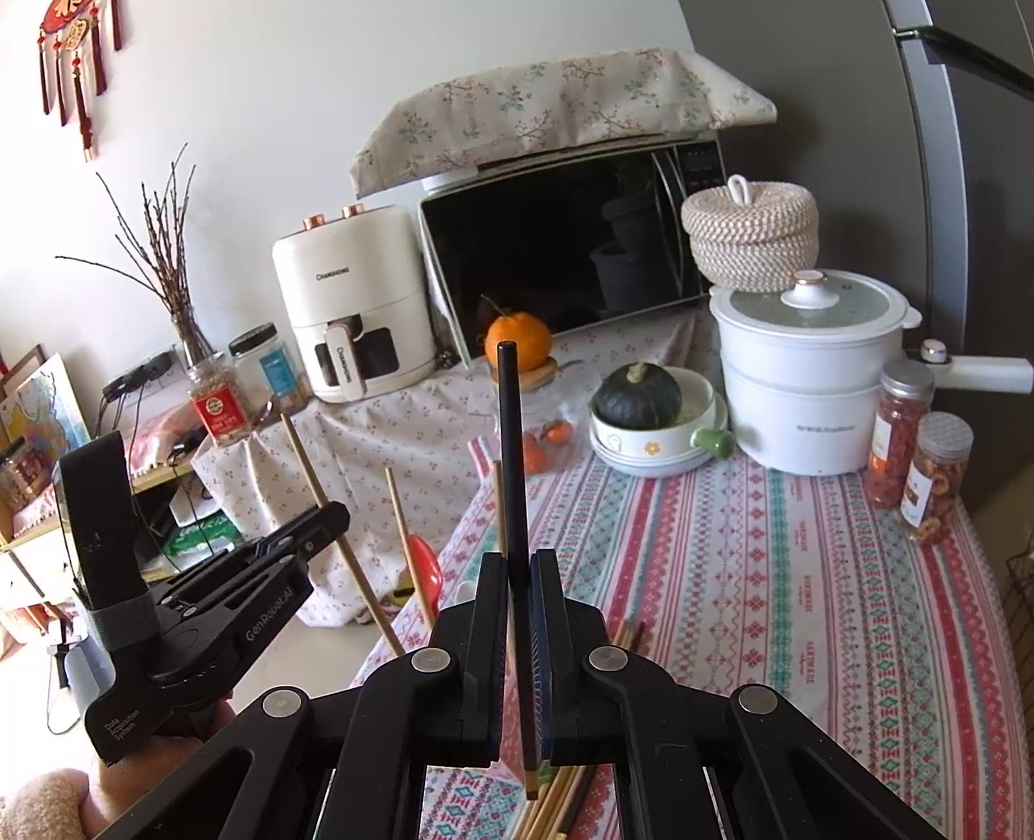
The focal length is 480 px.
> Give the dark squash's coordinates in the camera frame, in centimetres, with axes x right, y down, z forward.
(13.8, -4.6, 53.5)
